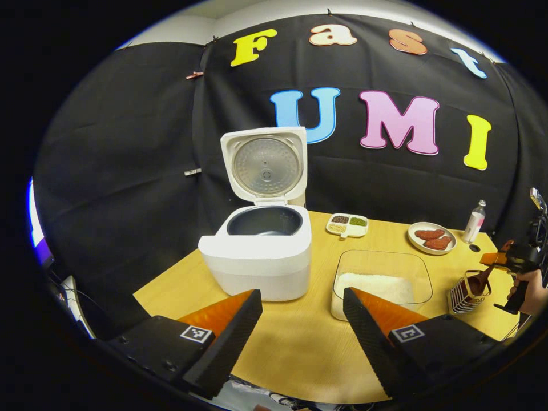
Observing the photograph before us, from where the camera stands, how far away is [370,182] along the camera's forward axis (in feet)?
2.276

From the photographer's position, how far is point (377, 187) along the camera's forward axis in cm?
68.0

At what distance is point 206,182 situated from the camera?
1.047 meters

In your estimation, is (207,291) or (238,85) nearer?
(207,291)

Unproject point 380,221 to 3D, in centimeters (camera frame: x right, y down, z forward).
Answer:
(45.3, 7.8, 68.2)

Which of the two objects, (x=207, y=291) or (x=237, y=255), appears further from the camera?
(x=207, y=291)

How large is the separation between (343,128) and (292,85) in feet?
1.134

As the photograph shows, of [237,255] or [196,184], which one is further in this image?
[196,184]

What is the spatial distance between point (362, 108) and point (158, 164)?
1.023 meters

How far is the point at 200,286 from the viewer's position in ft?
1.422

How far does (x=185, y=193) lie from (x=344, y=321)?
3.347ft

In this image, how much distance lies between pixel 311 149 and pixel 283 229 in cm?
45.1

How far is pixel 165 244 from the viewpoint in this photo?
90.7cm

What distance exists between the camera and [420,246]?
1.459 ft

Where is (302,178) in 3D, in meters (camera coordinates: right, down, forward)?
(0.081, -0.086, 0.511)

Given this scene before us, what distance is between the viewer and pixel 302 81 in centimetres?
65.3

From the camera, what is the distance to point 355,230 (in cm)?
61.5

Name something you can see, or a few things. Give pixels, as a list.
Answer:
- wire chopstick holder (466, 294)
